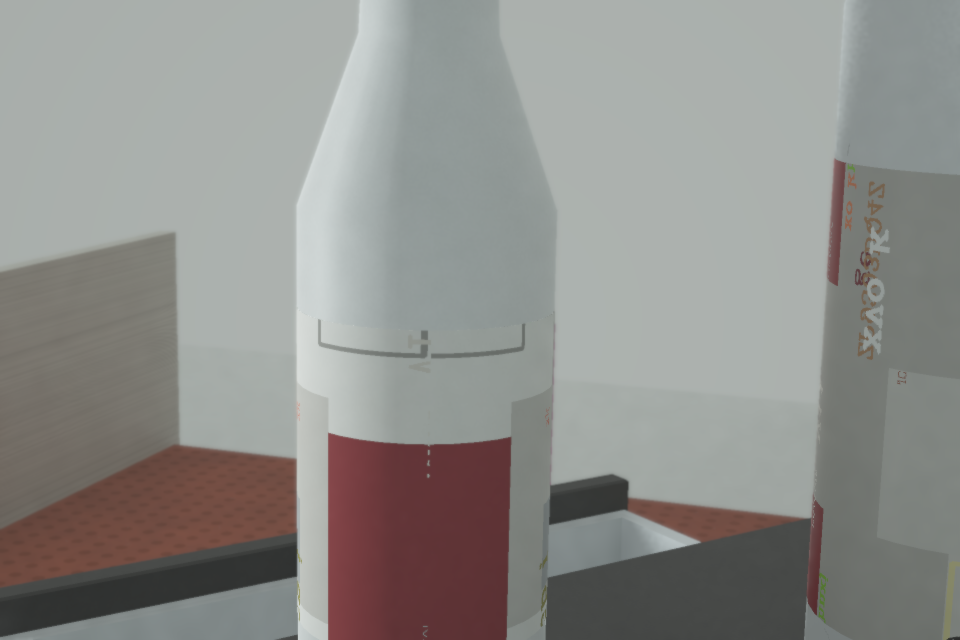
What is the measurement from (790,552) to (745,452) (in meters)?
3.990

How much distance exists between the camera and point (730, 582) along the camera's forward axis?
49.9cm

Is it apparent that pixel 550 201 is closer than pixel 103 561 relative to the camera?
Yes

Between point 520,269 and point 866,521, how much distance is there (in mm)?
100

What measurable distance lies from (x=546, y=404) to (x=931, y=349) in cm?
8.6

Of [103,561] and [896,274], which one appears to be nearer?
[896,274]

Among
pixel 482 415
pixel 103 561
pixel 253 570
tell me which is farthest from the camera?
pixel 103 561

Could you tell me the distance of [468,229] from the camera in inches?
12.52

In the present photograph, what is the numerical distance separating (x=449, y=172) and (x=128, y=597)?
29.6 cm

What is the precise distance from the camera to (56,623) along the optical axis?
53.8cm

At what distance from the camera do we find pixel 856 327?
34.2cm

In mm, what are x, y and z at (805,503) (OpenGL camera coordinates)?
(861, -486, -3970)

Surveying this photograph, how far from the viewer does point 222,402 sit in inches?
193.91

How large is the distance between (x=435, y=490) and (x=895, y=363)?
106 millimetres

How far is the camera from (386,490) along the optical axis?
0.328 metres

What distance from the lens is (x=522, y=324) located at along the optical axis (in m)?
0.330

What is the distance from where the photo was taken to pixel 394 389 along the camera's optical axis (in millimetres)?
323

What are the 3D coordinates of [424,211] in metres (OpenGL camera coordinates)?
(-0.012, 0.023, -0.317)

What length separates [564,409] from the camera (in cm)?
491.9

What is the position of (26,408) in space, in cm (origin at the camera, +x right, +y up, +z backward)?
(-45.6, -8.9, -151.0)

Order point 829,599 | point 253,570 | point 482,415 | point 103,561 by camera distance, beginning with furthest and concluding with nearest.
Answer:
point 103,561, point 253,570, point 829,599, point 482,415

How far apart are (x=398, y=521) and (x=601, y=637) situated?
0.143m
